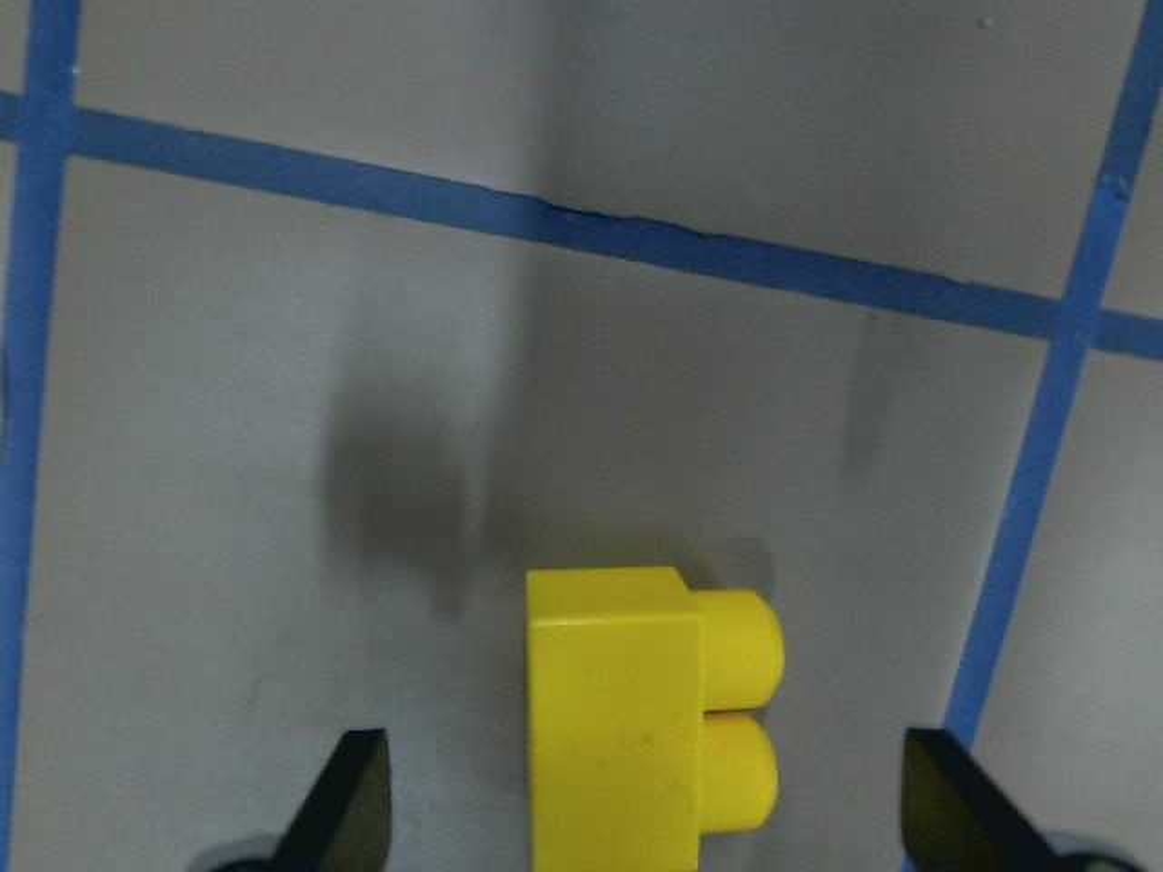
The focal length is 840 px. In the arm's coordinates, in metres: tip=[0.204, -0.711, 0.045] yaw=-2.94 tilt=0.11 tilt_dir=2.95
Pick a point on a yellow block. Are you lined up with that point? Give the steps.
Yellow block: pixel (636, 772)
Spot straight below the gripper: (635, 692)
Gap right in the image ≈ 0.001 m
Gap up in the image ≈ -0.020 m
Image right, in the arm's axes = (cos(yaw), sin(yaw)) = (cos(-2.94), sin(-2.94)) = (-0.980, -0.200)
Image up, in the arm's axes = (-sin(yaw), cos(yaw)) = (0.200, -0.980)
Move = gap right · image right + gap up · image up = 0.001 · (-0.980, -0.200) + (-0.020) · (0.200, -0.980) = (-0.005, 0.019) m
New position = tip + move = (0.204, -0.711) + (-0.005, 0.019) = (0.199, -0.692) m
Length of the move = √((-0.005)² + 0.019²) = 0.01965 m
Lined up (within 0.02 m)? 0.01965 < 0.02, so yes
